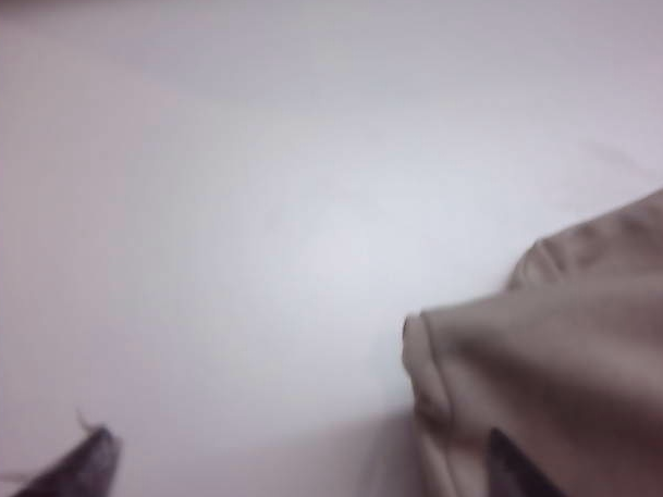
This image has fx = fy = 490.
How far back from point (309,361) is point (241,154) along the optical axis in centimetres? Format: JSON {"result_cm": 4.1}
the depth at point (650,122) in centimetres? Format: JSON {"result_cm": 22.4}
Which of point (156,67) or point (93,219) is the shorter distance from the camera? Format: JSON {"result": "point (93,219)"}
